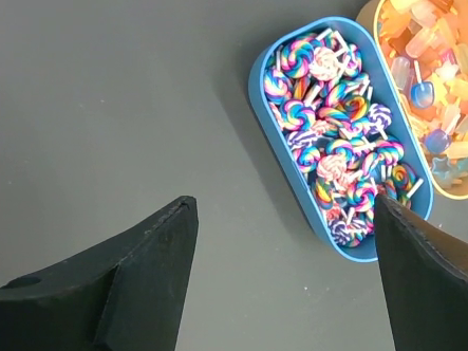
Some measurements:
For the fingers to line up with the blue tray at (352, 31), the hand should shift 5.2 centimeters right.
To be level with the blue tray at (352, 31), the gripper must still advance 19.7 centimeters.
